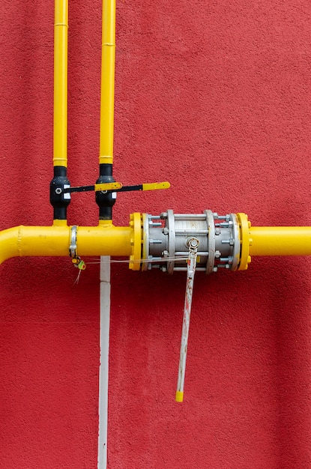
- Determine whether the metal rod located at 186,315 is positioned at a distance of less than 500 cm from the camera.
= yes
